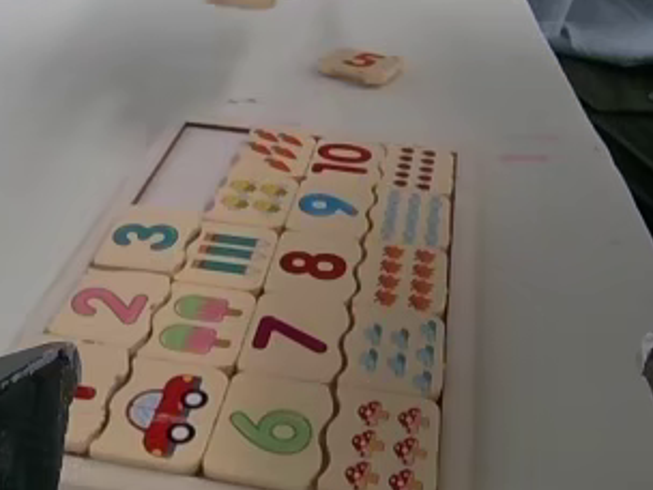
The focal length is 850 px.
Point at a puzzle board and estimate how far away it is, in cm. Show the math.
Location: (267, 301)
Endpoints: (31, 315), (474, 352)
Size in pixels = √((474 - 31)² + (352 - 315)²) = 445 px
True size ≈ 13.0 cm
Depth = focal length × true size / size in pixels = 850 × 13.0 / 445 = 24.8 cm
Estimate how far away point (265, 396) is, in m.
0.222
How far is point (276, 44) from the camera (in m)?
0.435
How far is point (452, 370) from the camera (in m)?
0.236
